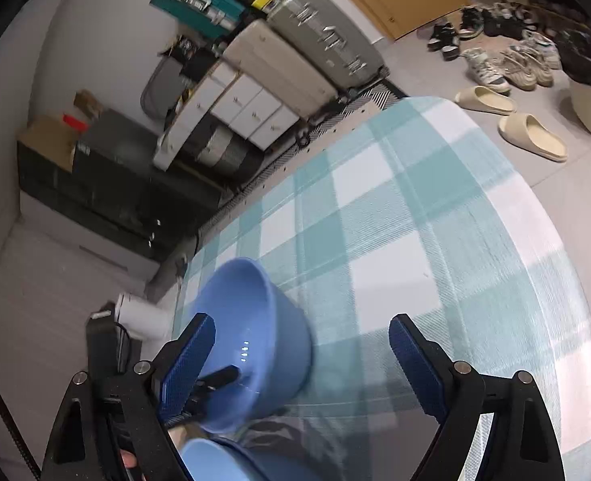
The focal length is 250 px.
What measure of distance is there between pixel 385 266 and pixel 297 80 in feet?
4.54

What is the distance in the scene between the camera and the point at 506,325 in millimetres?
116

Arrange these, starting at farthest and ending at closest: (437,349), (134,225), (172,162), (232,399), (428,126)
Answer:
(134,225) > (172,162) > (428,126) > (232,399) > (437,349)

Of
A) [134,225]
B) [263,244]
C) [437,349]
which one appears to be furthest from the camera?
[134,225]

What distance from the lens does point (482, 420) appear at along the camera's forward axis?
0.10m

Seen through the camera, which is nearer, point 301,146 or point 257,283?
point 257,283

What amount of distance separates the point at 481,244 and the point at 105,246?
331.7 cm

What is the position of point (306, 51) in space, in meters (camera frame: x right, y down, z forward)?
(0.054, -1.035, 1.064)

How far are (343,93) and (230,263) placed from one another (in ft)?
4.67

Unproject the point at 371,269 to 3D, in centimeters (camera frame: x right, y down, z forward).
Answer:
(7.2, 2.7, 22.7)

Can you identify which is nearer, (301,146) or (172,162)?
(301,146)

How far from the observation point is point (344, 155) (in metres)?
0.34

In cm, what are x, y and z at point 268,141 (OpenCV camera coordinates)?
(-18.2, -67.2, 157.4)

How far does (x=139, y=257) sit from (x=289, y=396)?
3.05 metres

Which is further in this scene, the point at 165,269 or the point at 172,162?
the point at 165,269

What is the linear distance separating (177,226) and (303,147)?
4.676 feet

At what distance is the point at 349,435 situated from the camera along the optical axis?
0.519 ft

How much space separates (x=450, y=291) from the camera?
16.1 cm

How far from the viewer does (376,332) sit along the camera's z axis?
0.633ft

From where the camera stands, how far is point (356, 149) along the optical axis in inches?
12.67

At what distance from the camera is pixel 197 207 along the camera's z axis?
198.8cm

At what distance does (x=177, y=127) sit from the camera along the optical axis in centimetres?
140.3

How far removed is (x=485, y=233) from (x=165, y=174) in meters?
2.10
